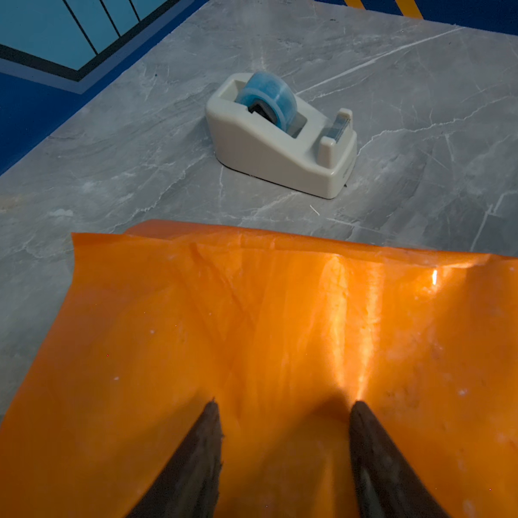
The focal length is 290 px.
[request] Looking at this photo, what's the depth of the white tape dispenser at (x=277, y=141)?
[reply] Approx. 21.4 centimeters.
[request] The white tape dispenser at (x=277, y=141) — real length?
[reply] Approx. 12.0 centimeters.
